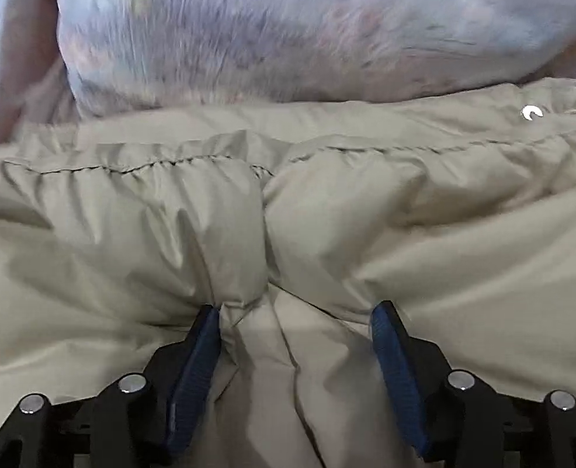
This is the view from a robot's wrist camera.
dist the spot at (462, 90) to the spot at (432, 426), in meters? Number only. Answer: 0.152
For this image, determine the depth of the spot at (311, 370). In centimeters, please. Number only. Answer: 11.4
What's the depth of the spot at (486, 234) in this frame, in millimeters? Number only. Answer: 109
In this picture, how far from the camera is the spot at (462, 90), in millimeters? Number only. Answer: 152
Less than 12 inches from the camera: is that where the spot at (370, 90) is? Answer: yes
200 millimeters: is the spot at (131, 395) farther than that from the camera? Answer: no
